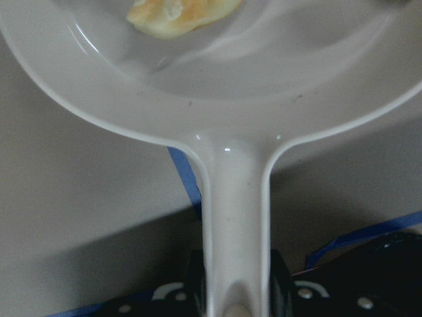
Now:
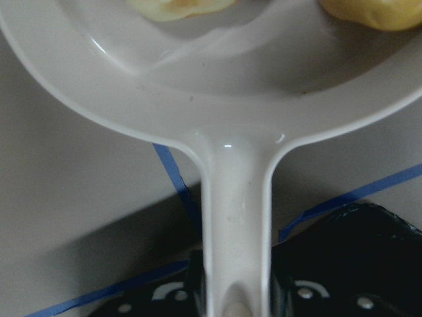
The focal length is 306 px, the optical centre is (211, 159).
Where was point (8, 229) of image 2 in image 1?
[5, 230]
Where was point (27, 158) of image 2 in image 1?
[28, 155]
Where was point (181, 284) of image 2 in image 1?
on the gripper
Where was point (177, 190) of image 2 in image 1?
[192, 202]
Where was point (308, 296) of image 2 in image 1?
on the gripper
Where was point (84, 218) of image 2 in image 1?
[88, 225]
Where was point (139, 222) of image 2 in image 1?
[148, 234]
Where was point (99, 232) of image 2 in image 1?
[103, 241]
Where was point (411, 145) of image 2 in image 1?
out of view
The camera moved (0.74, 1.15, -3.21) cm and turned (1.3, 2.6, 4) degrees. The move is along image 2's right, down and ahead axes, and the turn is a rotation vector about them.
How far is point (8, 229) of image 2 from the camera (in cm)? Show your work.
Match in image 1: (5, 230)
Lens distortion: small
With the camera's turn undone = (5, 230) rotated by (-1.3, -2.6, -4) degrees = (-11, 255)
Parallax in y = 255 - 229 = 26 px
Pixels from centre = 255 - 159 = 96 px
Depth = (focal length * move down - pixels from centre * move ahead) / parallax = (306 * 1.15 - 96 * (-3.21)) / 26 = (351.9 - (-308.16)) / 26 = 660.06 / 26 = 25.4 cm
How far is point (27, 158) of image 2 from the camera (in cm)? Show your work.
Match in image 1: (28, 155)
Lens distortion: small
With the camera's turn undone = (28, 155) rotated by (-1.3, -2.6, -4) degrees = (9, 176)
Parallax in x = 9 - 27 = -18 px
Pixels from centre = 9 - 211 = -202 px
Depth = (focal length * move right - pixels from centre * move ahead) / parallax = (306 * 0.74 - (-202) * (-3.21)) / (-18) = (226.44 - 648.42) / (-18) = -421.98 / (-18) = 23.4 cm
